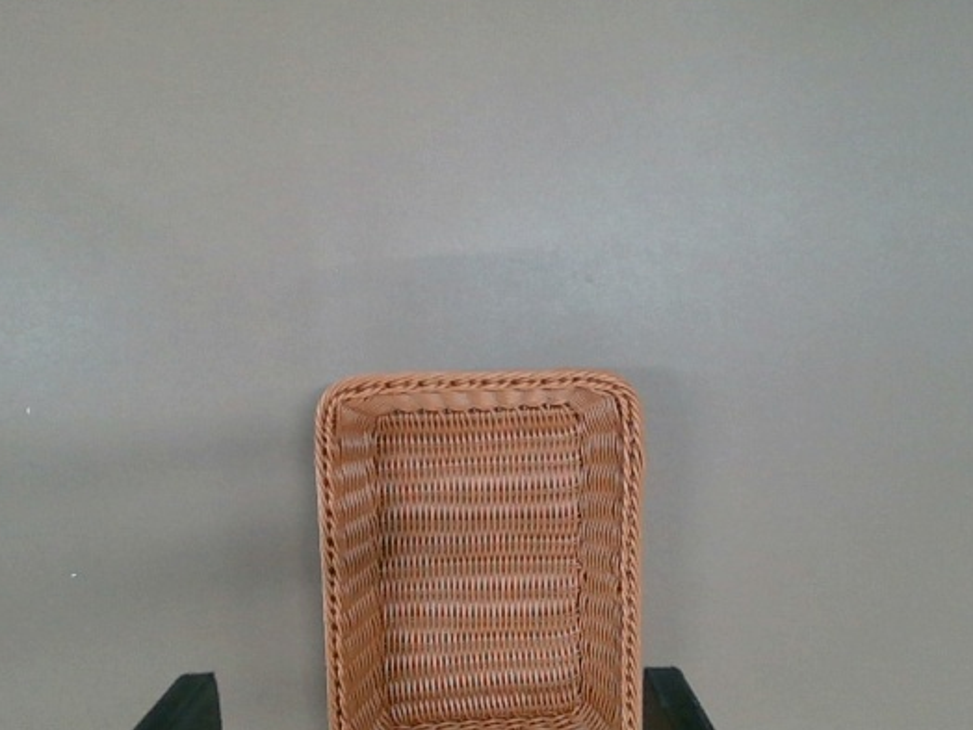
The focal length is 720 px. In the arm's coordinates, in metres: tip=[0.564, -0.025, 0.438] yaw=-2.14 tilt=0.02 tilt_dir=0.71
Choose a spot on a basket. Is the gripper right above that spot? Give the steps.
Basket: pixel (481, 493)
Going straight down, the gripper lands at: (472, 436)
Offset right in the picture ≈ 0.008 m
Offset up in the picture ≈ -0.047 m
Picture right, in the arm's axes = (cos(yaw), sin(yaw)) = (cos(-2.14), sin(-2.14)) = (-0.539, -0.842)
Picture up, in the arm's axes = (-sin(yaw), cos(yaw)) = (0.842, -0.539)
Move = offset right · picture right + offset up · picture up = 0.008 · (-0.539, -0.842) + (-0.047) · (0.842, -0.539) = (-0.044, 0.019) m
Goal = tip + move = (0.564, -0.025) + (-0.044, 0.019) = (0.520, -0.006) m
Length of the move = √((-0.044)² + 0.019²) = 0.048 m
Lined up (within 0.02 m)? 0.048 ≥ 0.02, so no
